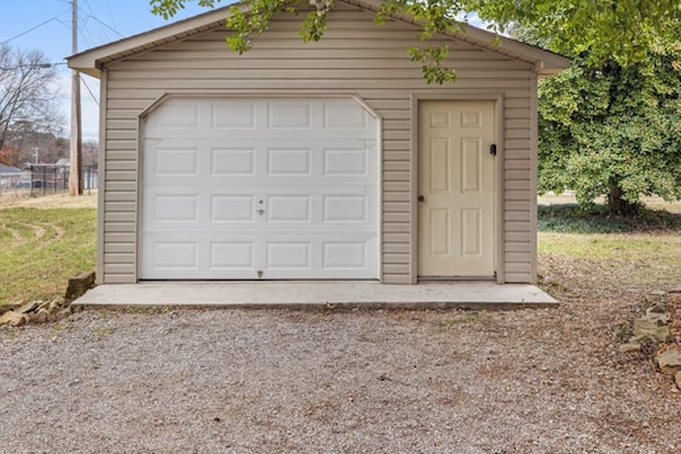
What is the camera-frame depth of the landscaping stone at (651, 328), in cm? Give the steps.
Edges: (632, 327), (671, 333)
True size parallel to the image plane: about 27.8 cm
Size in the image = sqrt((671 - 632)^2 + (333 - 327)^2) = 39 px
Focal length: about 500 px
Distance = focal length * true size / size in the image = 500 * 27.8 / 39 = 356.4 cm
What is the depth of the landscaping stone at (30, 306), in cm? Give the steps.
Edges: (18, 312), (41, 301)
True size parallel to the image plane: about 23.5 cm
Size in the image = sqrt((41 - 18)^2 + (312 - 301)^2) = 25 px
Distance = focal length * true size / size in the image = 500 * 23.5 / 25 = 470.0 cm
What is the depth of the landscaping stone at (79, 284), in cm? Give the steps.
Edges: (64, 293), (95, 275)
True size parallel to the image plane: about 37.3 cm
Size in the image = sqrt((95 - 64)^2 + (293 - 275)^2) = 36 px
Distance = focal length * true size / size in the image = 500 * 37.3 / 36 = 518.1 cm
